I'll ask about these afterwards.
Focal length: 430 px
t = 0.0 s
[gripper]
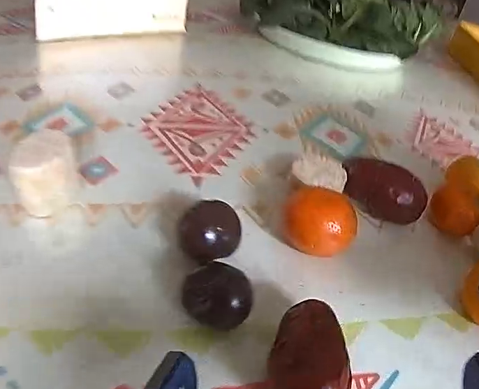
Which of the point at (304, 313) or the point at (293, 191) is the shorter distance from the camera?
point at (304, 313)

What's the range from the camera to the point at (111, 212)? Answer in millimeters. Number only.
208

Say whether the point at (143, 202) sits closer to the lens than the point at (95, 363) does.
Nope.

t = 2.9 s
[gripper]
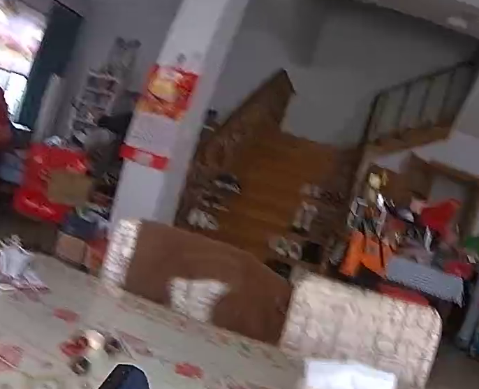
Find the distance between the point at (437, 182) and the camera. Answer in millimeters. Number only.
4772

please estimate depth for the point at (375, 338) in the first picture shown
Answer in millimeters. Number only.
170

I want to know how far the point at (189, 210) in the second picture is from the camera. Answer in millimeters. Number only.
3636

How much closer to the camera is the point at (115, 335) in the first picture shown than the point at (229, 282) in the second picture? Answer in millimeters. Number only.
906

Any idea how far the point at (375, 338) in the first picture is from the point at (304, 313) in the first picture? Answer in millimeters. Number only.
44

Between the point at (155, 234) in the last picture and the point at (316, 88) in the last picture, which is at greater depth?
point at (316, 88) in the last picture

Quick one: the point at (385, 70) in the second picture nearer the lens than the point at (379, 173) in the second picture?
Nope.

